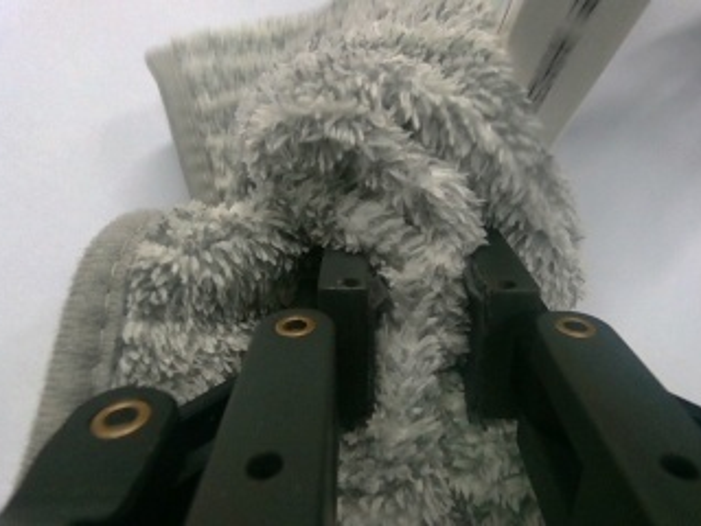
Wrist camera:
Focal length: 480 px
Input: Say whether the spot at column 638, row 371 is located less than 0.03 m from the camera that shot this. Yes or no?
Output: No.
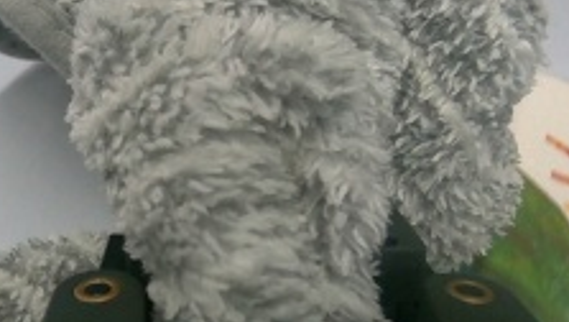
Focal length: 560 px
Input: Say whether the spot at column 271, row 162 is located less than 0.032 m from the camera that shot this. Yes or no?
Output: No.
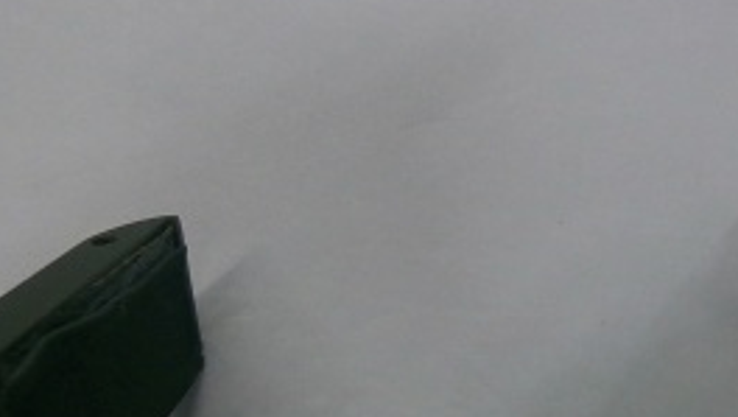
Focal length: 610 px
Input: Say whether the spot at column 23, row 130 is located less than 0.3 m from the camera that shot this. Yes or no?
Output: Yes.
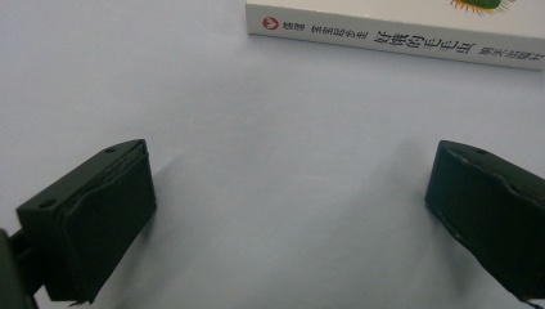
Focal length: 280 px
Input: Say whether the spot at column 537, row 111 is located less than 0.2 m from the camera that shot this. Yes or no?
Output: Yes.
